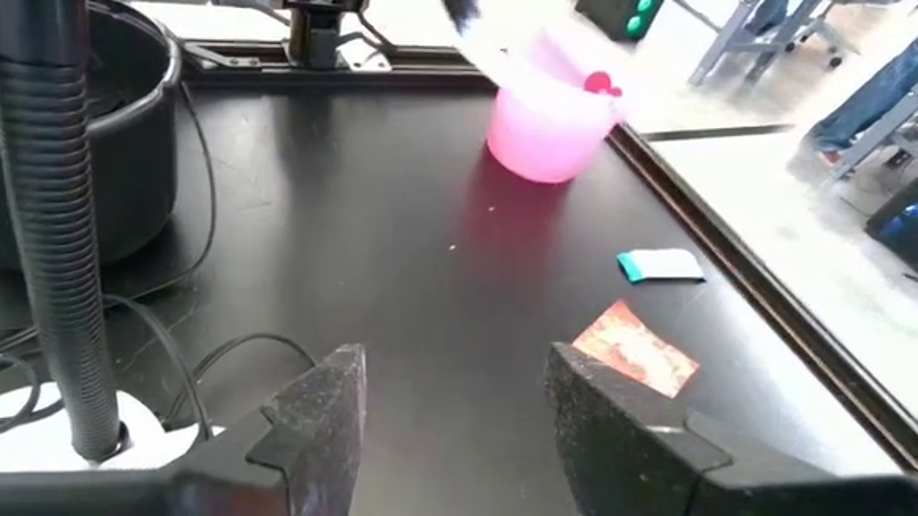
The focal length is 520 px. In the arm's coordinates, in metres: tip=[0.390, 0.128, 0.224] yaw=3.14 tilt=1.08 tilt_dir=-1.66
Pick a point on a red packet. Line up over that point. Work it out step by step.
Red packet: pixel (618, 341)
Spot straight below the gripper: below the image
Gap right in the image ≈ 0.206 m
Gap up in the image ≈ 0.188 m
Image right, in the arm's axes = (cos(yaw), sin(yaw)) = (cos(3.14), sin(3.14)) = (-1.000, 0.002)
Image up, in the arm's axes = (-sin(yaw), cos(yaw)) = (-0.002, -1.000)
Move = gap right · image right + gap up · image up = 0.206 · (-1.000, 0.002) + 0.188 · (-0.002, -1.000) = (-0.206, -0.188) m
Target = tip + move = (0.390, 0.128) + (-0.206, -0.188) = (0.184, -0.060) m
Length of the move = √((-0.206)² + (-0.188)²) = 0.279 m
Lined up before moving (within 0.02 m)? 0.279 ≥ 0.02, so no
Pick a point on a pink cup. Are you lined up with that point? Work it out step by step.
Pink cup: pixel (550, 125)
Spot straight below the gripper: below the image
Gap right in the image ≈ 0.152 m
Gap up in the image ≈ 0.386 m
Image right, in the arm's axes = (cos(yaw), sin(yaw)) = (cos(3.14), sin(3.14)) = (-1.000, 0.002)
Image up, in the arm's axes = (-sin(yaw), cos(yaw)) = (-0.002, -1.000)
Move = gap right · image right + gap up · image up = 0.152 · (-1.000, 0.002) + 0.386 · (-0.002, -1.000) = (-0.153, -0.386) m
Target = tip + move = (0.390, 0.128) + (-0.153, -0.386) = (0.237, -0.258) m
Length of the move = √((-0.153)² + (-0.386)²) = 0.415 m
Lined up (within 0.02 m)? 0.415 ≥ 0.02, so no
